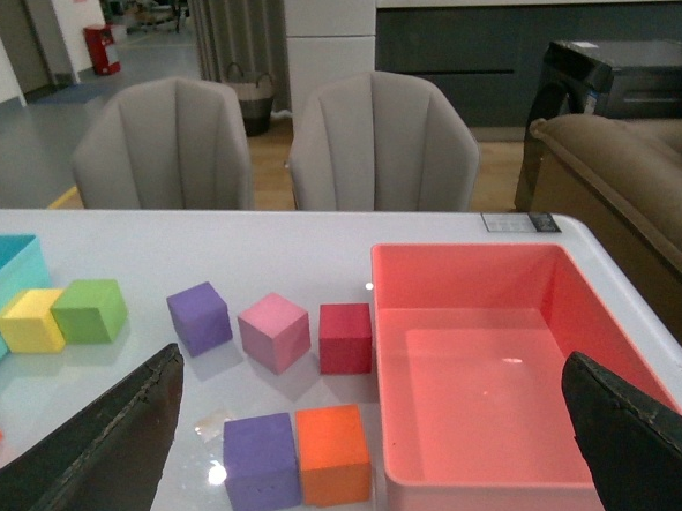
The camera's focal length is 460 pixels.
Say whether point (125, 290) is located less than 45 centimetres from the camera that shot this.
No.
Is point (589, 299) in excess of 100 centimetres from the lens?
No.
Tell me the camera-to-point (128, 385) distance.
About 8.2 centimetres.
